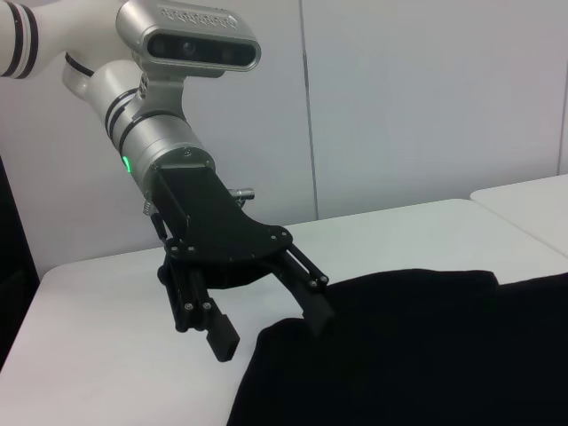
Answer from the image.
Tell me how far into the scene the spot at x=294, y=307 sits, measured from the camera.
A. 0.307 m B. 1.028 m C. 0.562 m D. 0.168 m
C
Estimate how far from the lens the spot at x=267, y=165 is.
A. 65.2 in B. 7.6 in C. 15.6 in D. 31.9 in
D
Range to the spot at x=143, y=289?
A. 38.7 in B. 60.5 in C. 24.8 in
C
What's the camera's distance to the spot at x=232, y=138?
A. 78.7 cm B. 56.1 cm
A
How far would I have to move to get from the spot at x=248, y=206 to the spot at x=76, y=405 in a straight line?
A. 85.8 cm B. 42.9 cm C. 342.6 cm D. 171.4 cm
B
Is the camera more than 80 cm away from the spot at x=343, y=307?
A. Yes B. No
B
